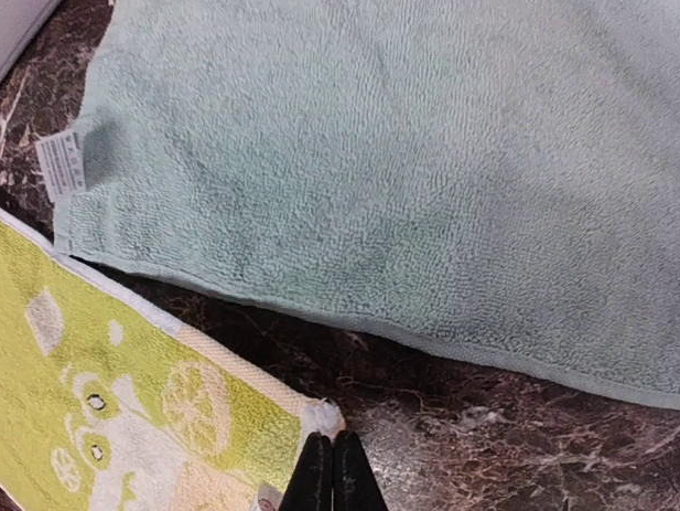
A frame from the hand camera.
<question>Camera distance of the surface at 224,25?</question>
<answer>14.1 centimeters</answer>
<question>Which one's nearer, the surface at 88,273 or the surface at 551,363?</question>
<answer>the surface at 551,363</answer>
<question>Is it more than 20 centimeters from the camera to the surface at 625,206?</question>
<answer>no</answer>
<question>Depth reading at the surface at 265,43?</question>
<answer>13.8 centimeters</answer>
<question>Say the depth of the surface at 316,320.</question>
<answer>13.7 centimeters</answer>
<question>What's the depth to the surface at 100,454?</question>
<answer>16.0 centimeters</answer>
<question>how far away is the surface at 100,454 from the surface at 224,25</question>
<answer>22.8 centimeters</answer>
